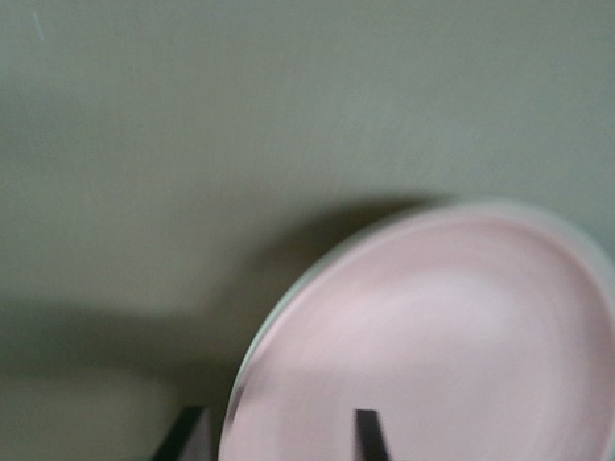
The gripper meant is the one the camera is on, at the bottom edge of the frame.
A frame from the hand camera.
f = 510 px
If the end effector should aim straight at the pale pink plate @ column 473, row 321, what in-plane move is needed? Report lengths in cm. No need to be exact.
8cm right, 3cm up

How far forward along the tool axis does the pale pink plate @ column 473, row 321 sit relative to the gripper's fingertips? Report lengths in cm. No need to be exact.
5cm

